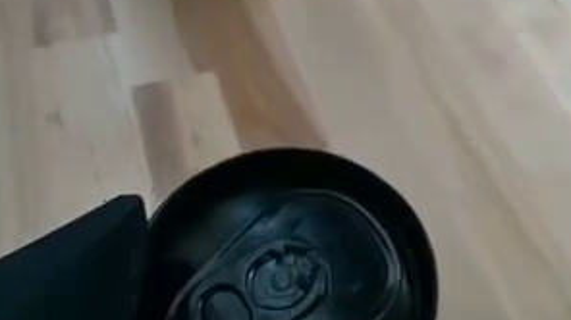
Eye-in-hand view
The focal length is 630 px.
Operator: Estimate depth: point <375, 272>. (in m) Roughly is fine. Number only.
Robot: 0.11
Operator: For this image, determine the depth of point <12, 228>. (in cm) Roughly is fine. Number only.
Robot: 29
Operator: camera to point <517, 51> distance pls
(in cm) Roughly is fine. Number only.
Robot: 36
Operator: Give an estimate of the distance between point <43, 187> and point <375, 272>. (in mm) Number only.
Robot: 226
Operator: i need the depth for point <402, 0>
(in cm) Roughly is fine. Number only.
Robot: 38
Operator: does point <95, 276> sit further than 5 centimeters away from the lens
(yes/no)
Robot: Yes
